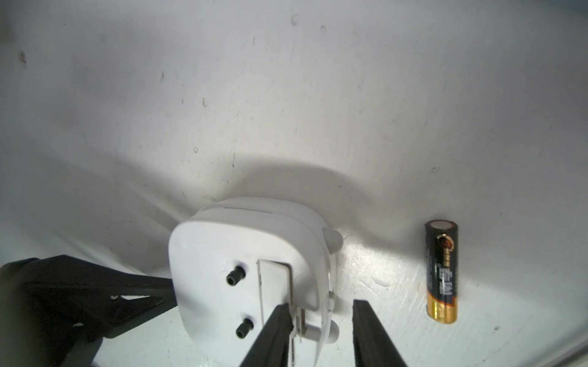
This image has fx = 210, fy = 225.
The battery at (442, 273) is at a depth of 102 mm.
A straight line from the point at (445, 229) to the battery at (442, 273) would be 21 mm long.
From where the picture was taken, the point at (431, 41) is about 91 mm away.
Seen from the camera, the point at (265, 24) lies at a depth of 108 mm.
